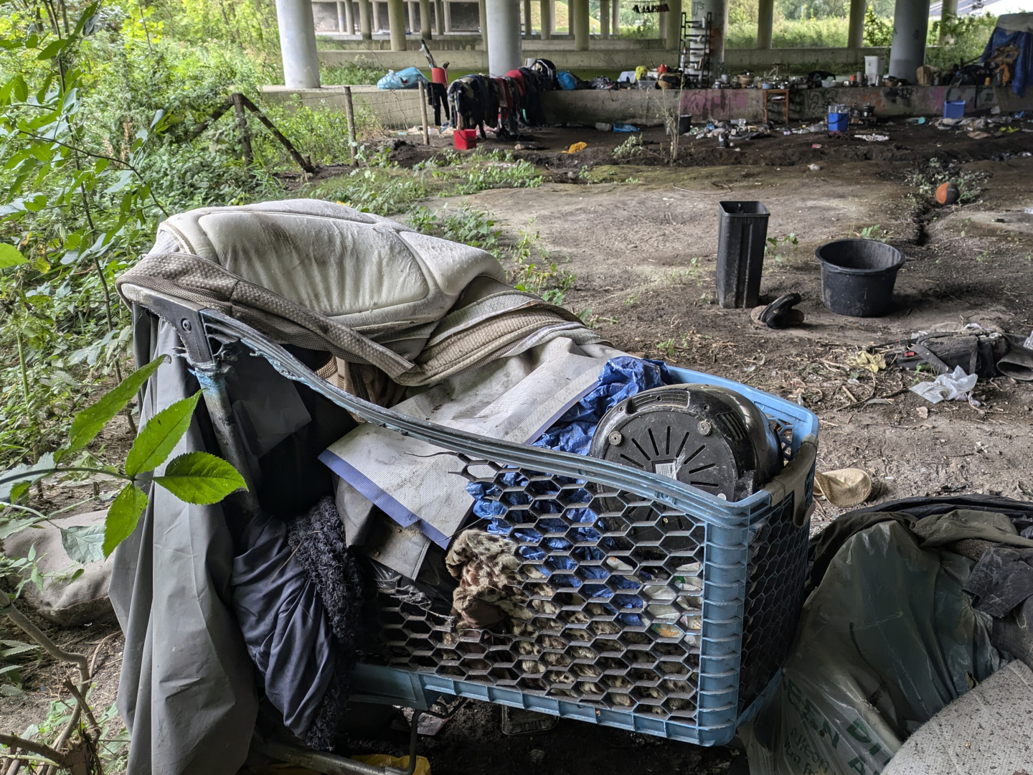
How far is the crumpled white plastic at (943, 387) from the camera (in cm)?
473.0
